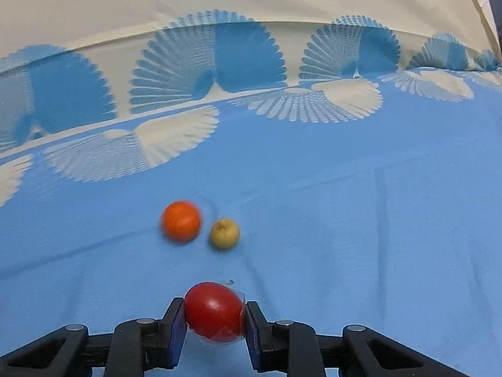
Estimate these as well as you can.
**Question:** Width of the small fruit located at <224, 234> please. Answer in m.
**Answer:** 0.026 meters wide.

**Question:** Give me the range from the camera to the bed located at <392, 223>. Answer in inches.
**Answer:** 10.5 inches or so.

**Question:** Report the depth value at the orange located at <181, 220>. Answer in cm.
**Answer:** About 27.6 centimeters from the camera.

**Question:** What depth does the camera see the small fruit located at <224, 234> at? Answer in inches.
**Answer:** The camera is 10.4 inches from the small fruit located at <224, 234>.

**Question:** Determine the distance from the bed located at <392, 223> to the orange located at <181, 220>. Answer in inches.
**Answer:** I get 7.6 inches.

